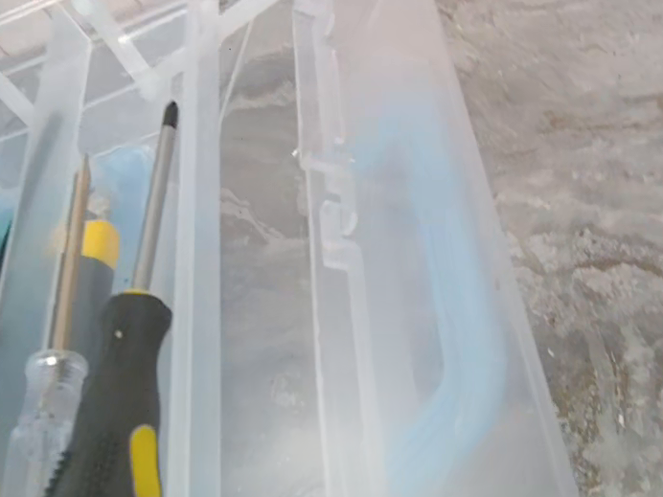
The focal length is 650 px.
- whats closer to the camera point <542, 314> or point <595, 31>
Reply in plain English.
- In the comparison between point <542, 314> and point <595, 31>, the closer to the camera is point <542, 314>.
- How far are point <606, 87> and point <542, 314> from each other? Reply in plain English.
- The vector from point <606, 87> to point <542, 314> has a length of 12.5 cm.
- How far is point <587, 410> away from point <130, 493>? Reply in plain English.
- The Euclidean distance from point <587, 410> to point <130, 493> measures 19.2 cm.
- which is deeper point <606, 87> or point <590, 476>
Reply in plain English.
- In this photo, of point <606, 87> and point <590, 476>, the more distant one is point <606, 87>.
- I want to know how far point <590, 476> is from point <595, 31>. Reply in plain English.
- Point <595, 31> lies at a distance from point <590, 476> of about 22.5 cm.
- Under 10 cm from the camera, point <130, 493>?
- no
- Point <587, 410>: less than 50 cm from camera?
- yes
